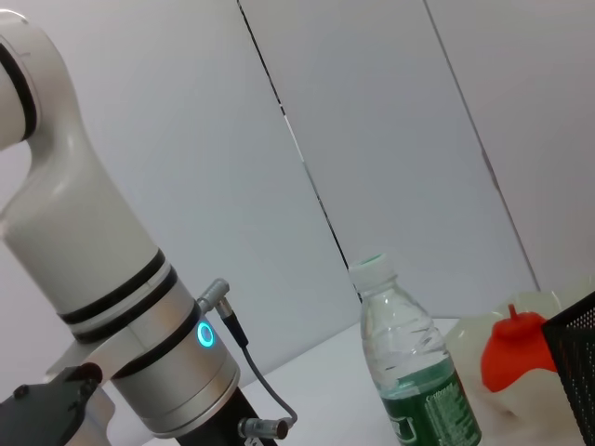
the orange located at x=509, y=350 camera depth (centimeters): 48.3
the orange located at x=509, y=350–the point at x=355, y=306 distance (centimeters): 53.1
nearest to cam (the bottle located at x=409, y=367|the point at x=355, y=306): bottle located at x=409, y=367
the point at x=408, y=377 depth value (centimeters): 39.6
